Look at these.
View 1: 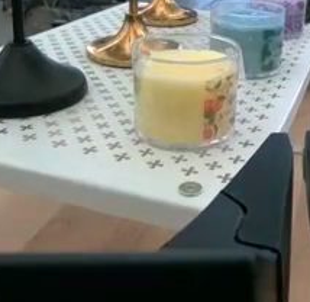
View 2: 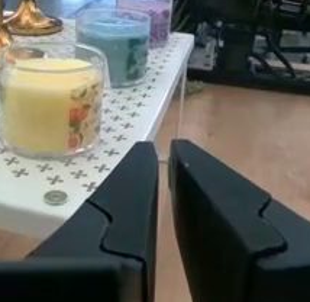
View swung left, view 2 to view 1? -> yes
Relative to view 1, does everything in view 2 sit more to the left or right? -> left
